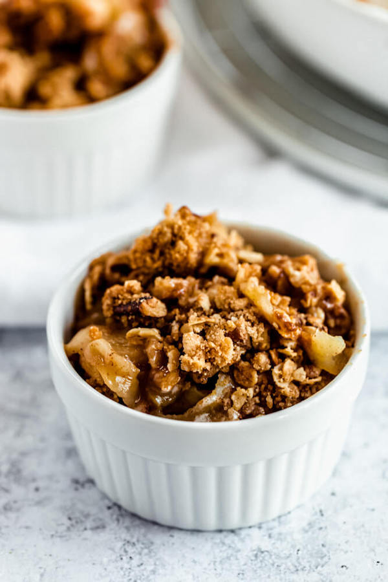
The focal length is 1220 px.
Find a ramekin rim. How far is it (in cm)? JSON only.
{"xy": [191, 425], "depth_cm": 33.1}
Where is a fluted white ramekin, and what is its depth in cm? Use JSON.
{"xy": [210, 449], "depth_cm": 33.5}
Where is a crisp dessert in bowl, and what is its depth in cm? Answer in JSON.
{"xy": [207, 368], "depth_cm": 34.1}
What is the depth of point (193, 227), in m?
0.369
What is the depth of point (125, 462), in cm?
35.1
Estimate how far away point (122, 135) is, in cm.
46.0
